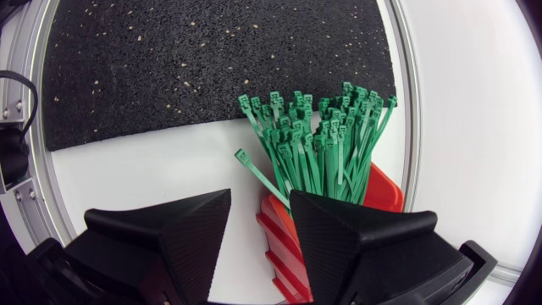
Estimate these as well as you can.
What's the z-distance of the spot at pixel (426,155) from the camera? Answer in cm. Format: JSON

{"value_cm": 37.2}

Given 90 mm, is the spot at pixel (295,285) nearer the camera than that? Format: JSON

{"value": false}

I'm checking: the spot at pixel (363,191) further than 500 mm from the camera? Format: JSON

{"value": false}

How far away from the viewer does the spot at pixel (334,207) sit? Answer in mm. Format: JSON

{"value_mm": 68}

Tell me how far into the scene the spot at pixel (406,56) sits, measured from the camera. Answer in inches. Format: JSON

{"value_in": 13.6}

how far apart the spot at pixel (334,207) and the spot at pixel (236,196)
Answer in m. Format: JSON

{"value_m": 0.171}

